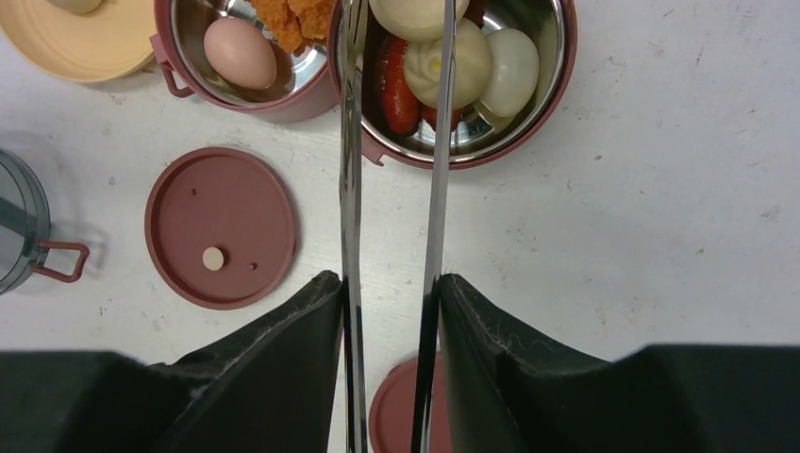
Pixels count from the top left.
**Question:** If the white egg at (515, 54) and the pinkish egg at (240, 54) were packed in a box in reverse order from how the photo shows them, which side would the pinkish egg at (240, 54) be on, left or right? Answer in JSON.
**Answer:** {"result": "right"}

**Question:** Coming at the pinkish egg at (240, 54) from the side opposite the white egg at (515, 54): is that the right or left in the camera image? Answer in JSON.
**Answer:** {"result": "left"}

